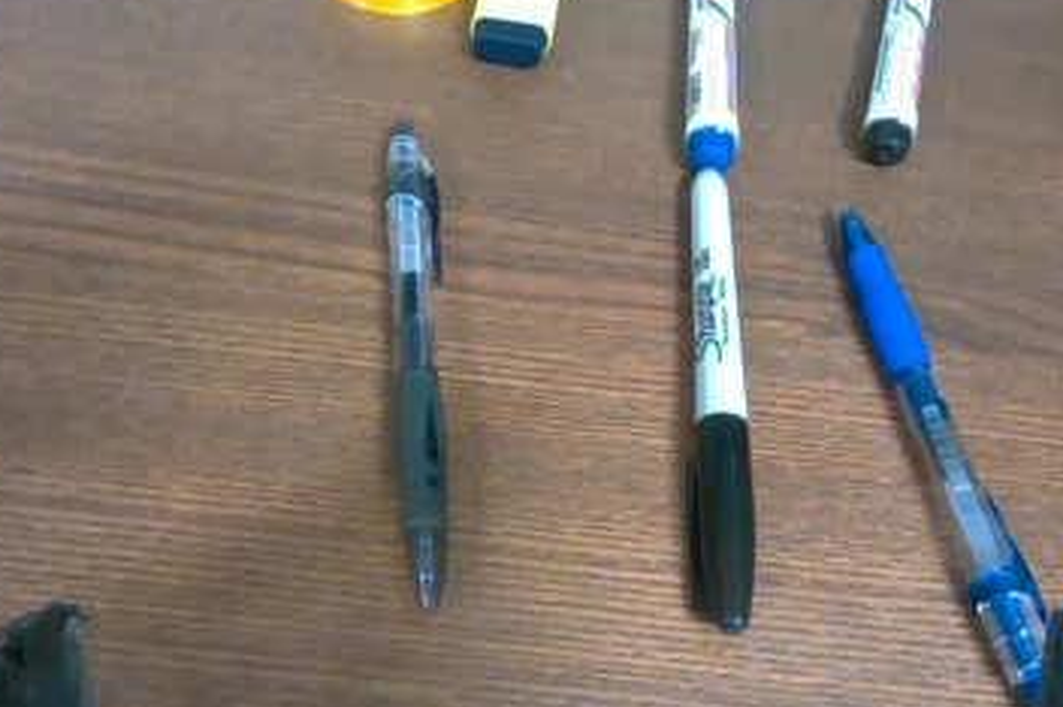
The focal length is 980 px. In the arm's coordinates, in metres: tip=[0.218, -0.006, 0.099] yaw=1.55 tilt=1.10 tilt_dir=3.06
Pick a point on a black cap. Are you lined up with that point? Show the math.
Black cap: at (717, 430)
Where the gripper would land if lowered vertically: below the image
Gap right in the image: about 0.046 m
Gap up in the image: about 0.088 m
Image right, in the arm's axes = (cos(yaw), sin(yaw)) = (cos(1.55), sin(1.55)) = (0.021, 1.000)
Image up, in the arm's axes = (-sin(yaw), cos(yaw)) = (-1.000, 0.021)
Move = gap right * image right + gap up * image up = 0.046 * (0.021, 1.000) + 0.088 * (-1.000, 0.021) = (-0.087, 0.048) m
New position = tip + move = (0.218, -0.006) + (-0.087, 0.048) = (0.131, 0.042) m
Distance to move = sqrt((-0.087)^2 + 0.048^2) = 0.099 m
Lined up (within 0.02 m)? 0.099 >= 0.02, so no
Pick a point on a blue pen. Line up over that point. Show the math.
Blue pen: at (940, 442)
Where the gripper would land if lowered vertically: below the image
Gap right in the image: about 0.105 m
Gap up in the image: about 0.092 m
Image right, in the arm's axes = (cos(yaw), sin(yaw)) = (cos(1.55), sin(1.55)) = (0.021, 1.000)
Image up, in the arm's axes = (-sin(yaw), cos(yaw)) = (-1.000, 0.021)
Move = gap right * image right + gap up * image up = 0.105 * (0.021, 1.000) + 0.092 * (-1.000, 0.021) = (-0.090, 0.107) m
New position = tip + move = (0.218, -0.006) + (-0.090, 0.107) = (0.128, 0.101) m
Distance to move = sqrt((-0.090)^2 + 0.107^2) = 0.140 m
Lined up before moving (within 0.02 m)? 0.140 >= 0.02, so no
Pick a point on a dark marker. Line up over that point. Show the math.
Dark marker: at (901, 40)
Where the gripper would land if lowered vertically: below the image
Gap right in the image: about 0.121 m
Gap up in the image: about 0.242 m
Image right, in the arm's axes = (cos(yaw), sin(yaw)) = (cos(1.55), sin(1.55)) = (0.021, 1.000)
Image up, in the arm's axes = (-sin(yaw), cos(yaw)) = (-1.000, 0.021)
Move = gap right * image right + gap up * image up = 0.121 * (0.021, 1.000) + 0.242 * (-1.000, 0.021) = (-0.239, 0.126) m
New position = tip + move = (0.218, -0.006) + (-0.239, 0.126) = (-0.021, 0.120) m
Distance to move = sqrt((-0.239)^2 + 0.126^2) = 0.270 m
Lined up before moving (within 0.02 m)? 0.270 >= 0.02, so no
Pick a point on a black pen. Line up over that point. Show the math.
Black pen: at (421, 367)
Where the gripper would land if lowered vertically: below the image
Gap right in the image: about -0.024 m
Gap up in the image: about 0.104 m
Image right, in the arm's axes = (cos(yaw), sin(yaw)) = (cos(1.55), sin(1.55)) = (0.021, 1.000)
Image up, in the arm's axes = (-sin(yaw), cos(yaw)) = (-1.000, 0.021)
Move = gap right * image right + gap up * image up = -0.024 * (0.021, 1.000) + 0.104 * (-1.000, 0.021) = (-0.105, -0.022) m
New position = tip + move = (0.218, -0.006) + (-0.105, -0.022) = (0.113, -0.028) m
Distance to move = sqrt((-0.105)^2 + (-0.022)^2) = 0.107 m
Lined up before moving (within 0.02 m)? 0.107 >= 0.02, so no
